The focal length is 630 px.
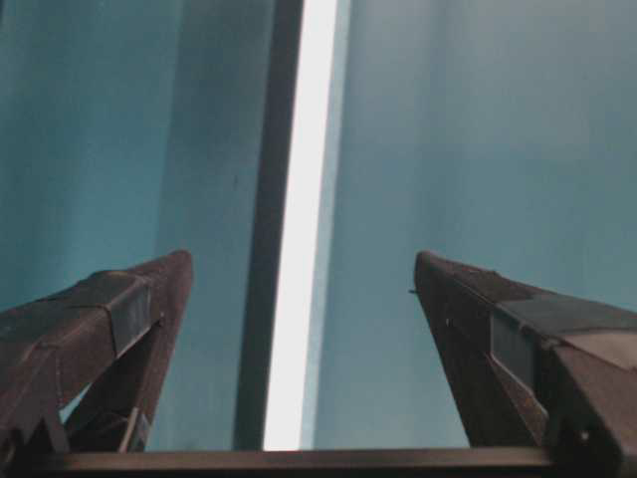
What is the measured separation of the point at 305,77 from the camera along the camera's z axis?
34.4 cm

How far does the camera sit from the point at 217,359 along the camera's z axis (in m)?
0.322

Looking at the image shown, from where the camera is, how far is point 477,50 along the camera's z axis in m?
0.355

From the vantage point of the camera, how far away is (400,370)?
32.9 cm

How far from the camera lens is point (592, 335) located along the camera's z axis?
0.292 ft

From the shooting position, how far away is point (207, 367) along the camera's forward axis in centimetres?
32.1

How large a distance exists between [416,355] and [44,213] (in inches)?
8.09

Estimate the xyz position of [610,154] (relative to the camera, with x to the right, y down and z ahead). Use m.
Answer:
(0.169, -0.045, 0.350)

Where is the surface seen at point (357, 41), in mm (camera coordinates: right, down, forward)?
(28, -107, 351)

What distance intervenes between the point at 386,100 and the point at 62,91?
174 mm

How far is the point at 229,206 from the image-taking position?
334 millimetres

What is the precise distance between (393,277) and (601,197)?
4.87 inches

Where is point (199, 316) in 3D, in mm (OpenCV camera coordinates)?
(-55, 41, 324)

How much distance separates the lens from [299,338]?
32.7 centimetres

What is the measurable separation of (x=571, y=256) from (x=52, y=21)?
30.7 centimetres

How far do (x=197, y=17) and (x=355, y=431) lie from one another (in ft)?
0.775

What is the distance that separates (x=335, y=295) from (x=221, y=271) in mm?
61

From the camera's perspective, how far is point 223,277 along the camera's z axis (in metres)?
0.329
